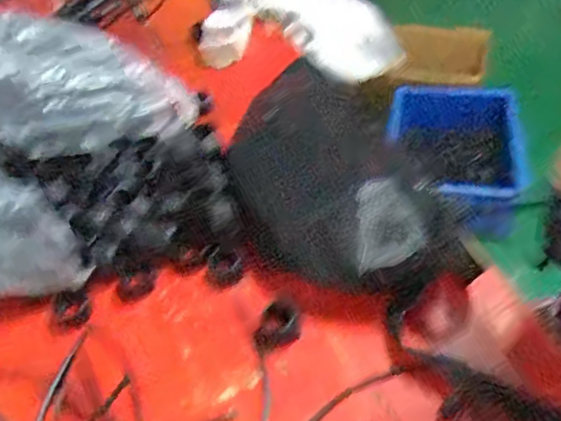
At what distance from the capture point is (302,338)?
15.70 inches

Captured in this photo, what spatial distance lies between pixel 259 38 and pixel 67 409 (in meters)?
0.596

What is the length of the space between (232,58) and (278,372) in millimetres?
482

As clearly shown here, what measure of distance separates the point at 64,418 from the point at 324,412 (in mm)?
186

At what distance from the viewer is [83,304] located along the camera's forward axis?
1.429ft

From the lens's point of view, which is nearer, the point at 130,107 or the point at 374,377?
the point at 374,377

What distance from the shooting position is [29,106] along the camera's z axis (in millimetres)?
522

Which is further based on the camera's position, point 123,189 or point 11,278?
point 123,189

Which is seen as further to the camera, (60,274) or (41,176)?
(41,176)

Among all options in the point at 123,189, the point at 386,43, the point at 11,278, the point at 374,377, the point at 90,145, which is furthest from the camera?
the point at 386,43

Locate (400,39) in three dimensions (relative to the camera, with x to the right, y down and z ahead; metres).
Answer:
(0.367, -0.524, 1.612)

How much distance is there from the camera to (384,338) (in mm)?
393

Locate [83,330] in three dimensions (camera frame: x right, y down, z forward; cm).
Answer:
(-15.9, 9.7, 42.4)

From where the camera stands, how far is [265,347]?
395mm

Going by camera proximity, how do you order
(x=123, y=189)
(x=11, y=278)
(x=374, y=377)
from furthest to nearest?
(x=123, y=189), (x=11, y=278), (x=374, y=377)

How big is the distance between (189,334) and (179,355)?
0.018 m

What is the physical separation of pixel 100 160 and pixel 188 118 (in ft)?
0.351

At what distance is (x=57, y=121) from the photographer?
53.7cm

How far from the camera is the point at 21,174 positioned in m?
0.507

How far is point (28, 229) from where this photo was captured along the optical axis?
0.424m

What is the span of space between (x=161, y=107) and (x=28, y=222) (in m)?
0.211

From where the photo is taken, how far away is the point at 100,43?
0.636 meters

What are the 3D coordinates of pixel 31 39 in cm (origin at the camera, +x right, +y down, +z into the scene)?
(-28.0, -19.2, 59.1)
